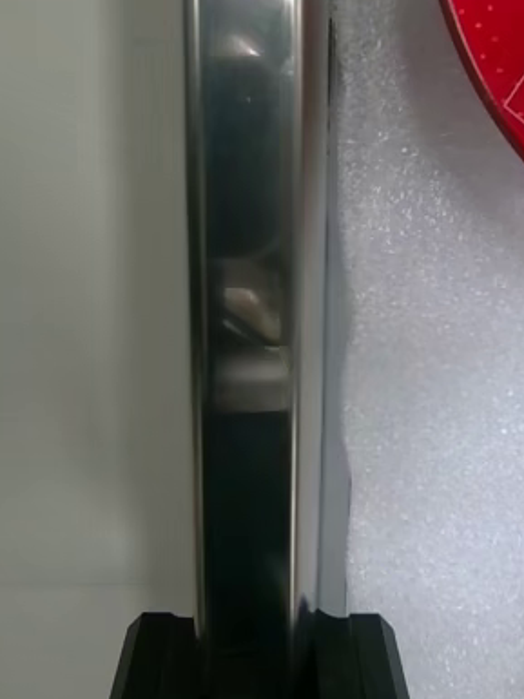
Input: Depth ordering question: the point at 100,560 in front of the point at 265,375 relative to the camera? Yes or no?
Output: no
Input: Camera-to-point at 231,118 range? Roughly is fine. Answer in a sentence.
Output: The depth at the point at 231,118 is 74 millimetres.
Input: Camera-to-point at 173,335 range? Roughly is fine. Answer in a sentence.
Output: From the viewpoint of this photo, the point at 173,335 is 115 millimetres away.
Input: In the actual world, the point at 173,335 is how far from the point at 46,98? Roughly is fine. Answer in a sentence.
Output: The point at 46,98 lies at a distance from the point at 173,335 of about 41 millimetres.
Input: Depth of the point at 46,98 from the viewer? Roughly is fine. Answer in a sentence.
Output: The estimated depth of the point at 46,98 from the camera is 103 millimetres.
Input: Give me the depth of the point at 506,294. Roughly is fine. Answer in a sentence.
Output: The point at 506,294 lies at roughly 114 millimetres from the camera.
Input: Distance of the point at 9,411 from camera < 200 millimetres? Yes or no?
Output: yes
